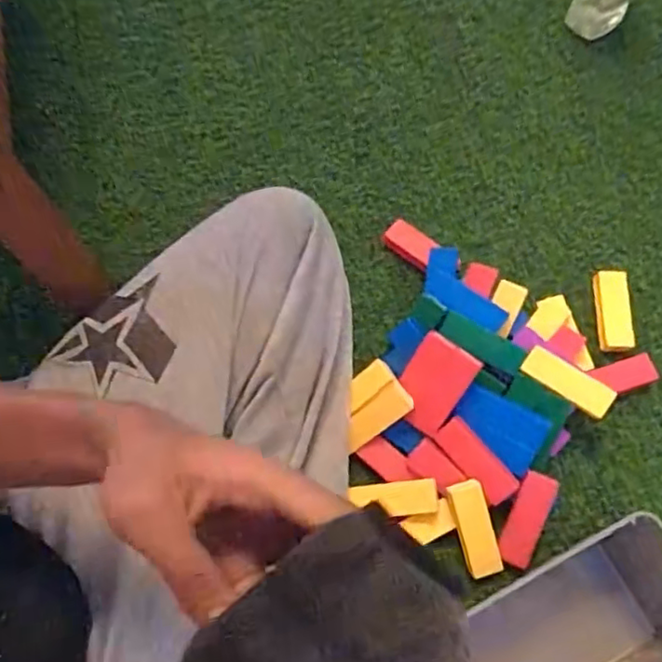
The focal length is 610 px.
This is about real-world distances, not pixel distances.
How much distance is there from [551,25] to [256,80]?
39.5cm

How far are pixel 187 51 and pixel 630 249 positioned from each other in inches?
23.83

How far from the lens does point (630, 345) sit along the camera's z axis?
2.085 feet

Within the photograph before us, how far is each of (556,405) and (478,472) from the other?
0.323 ft

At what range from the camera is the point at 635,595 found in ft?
1.772

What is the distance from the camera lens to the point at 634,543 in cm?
55.3

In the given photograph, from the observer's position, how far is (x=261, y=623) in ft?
0.717

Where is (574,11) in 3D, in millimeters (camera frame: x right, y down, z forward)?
(317, -410, 807)

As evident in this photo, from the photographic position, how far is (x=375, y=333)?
66.3 centimetres

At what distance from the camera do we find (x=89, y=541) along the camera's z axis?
1.582 ft

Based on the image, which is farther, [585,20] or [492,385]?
[585,20]

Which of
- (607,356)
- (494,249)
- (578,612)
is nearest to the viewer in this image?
(578,612)

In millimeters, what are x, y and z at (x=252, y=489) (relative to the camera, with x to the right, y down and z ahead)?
(-32, 66, 250)

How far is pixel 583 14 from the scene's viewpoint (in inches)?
31.60

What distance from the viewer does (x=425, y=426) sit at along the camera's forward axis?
1.924 feet

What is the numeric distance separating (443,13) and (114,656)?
2.710 ft

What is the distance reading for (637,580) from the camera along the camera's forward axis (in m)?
0.542

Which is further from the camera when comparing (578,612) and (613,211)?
(613,211)

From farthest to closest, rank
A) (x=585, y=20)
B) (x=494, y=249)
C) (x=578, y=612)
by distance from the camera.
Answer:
(x=585, y=20)
(x=494, y=249)
(x=578, y=612)

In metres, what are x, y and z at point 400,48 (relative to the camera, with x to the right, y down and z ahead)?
(0.091, -0.358, 0.802)

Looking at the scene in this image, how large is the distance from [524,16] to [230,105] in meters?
0.409

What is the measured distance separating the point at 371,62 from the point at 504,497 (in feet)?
1.840
